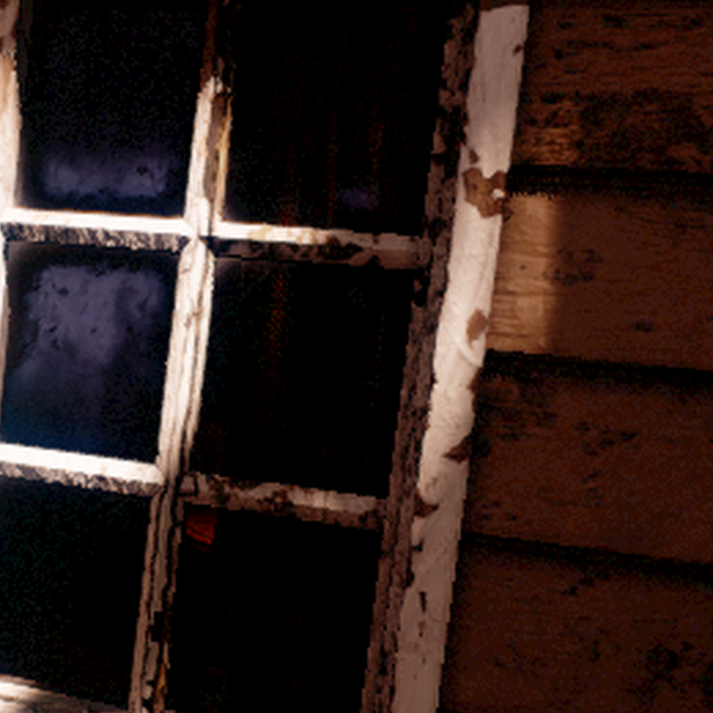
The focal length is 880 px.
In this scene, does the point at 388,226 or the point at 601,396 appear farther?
the point at 388,226

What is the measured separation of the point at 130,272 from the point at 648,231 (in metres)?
7.11

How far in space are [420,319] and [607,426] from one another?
9.6 inches

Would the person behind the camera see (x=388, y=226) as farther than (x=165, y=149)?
No

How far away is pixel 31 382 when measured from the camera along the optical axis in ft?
19.8

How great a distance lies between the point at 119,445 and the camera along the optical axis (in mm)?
6225

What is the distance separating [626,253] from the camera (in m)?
1.10

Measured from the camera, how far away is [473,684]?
107 cm

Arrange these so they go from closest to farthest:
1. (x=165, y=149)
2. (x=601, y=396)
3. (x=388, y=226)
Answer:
(x=601, y=396) → (x=388, y=226) → (x=165, y=149)

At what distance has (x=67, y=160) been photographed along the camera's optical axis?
634 cm

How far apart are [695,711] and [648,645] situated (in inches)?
3.3

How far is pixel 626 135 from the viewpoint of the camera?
1.10m

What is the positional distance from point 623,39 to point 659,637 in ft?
2.23

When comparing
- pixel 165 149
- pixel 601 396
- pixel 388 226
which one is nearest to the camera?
pixel 601 396

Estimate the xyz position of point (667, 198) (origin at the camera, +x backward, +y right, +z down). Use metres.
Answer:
(-1.11, 0.33, -0.17)

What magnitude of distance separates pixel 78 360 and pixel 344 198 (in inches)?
242

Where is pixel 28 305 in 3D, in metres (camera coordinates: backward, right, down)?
(-5.86, -2.32, -0.36)

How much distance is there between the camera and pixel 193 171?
1.17m

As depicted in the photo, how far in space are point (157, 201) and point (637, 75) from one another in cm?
710

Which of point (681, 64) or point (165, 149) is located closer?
point (681, 64)

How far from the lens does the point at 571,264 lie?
110cm

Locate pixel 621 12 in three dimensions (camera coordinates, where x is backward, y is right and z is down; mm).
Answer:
(-1123, 279, -384)

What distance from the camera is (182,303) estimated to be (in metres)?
1.16
